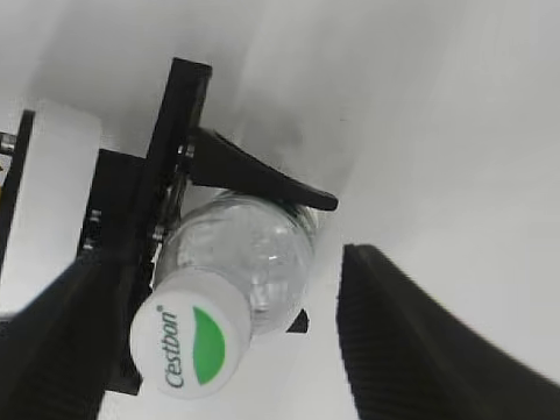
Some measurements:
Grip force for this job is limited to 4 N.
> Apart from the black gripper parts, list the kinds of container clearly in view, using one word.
Bottle
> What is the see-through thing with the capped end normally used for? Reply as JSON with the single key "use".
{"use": "holding a drink"}
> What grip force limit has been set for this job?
The grip force limit is 4 N.
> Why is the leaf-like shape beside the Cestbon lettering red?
The leaf-like shape is green, not red.
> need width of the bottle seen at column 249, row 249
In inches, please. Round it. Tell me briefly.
I'd estimate 2 in.
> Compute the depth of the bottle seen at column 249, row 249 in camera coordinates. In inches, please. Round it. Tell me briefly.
Around 8 in.
